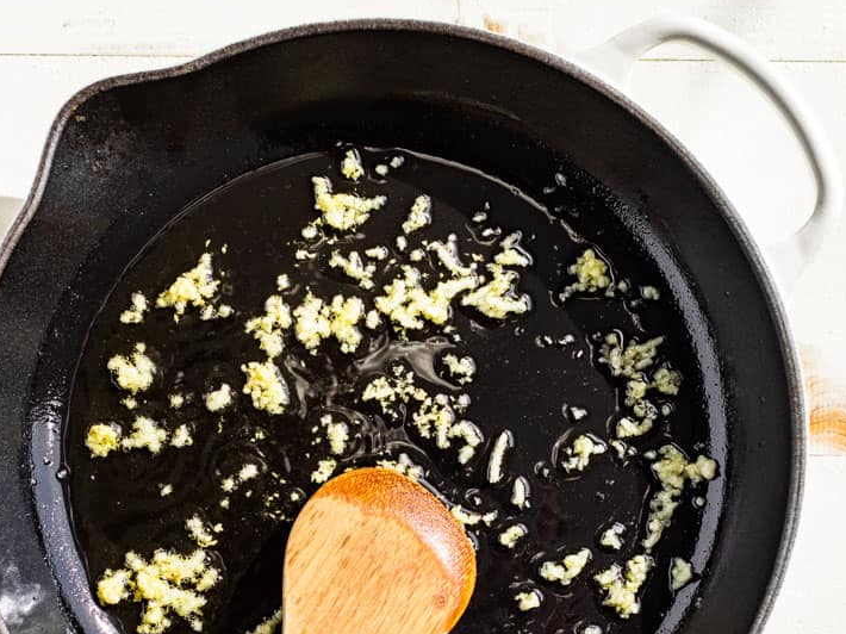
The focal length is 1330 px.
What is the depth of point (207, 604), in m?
0.440
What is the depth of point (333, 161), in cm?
45.4
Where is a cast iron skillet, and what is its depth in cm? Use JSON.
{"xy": [493, 135], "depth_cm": 45.3}
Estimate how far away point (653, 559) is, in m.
0.444
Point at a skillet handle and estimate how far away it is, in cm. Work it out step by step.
Pixel: (765, 82)
Opposite edges: (651, 19), (837, 219)
Size in pixels = sqrt((837 - 651)^2 + (219 - 19)^2) = 273 px
True size ≈ 8.1 cm
Depth = focal length * true size / size in pixels = 1330 * 8.1 / 273 = 39.5 cm
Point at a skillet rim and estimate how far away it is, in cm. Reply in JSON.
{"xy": [308, 32], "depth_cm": 41.5}
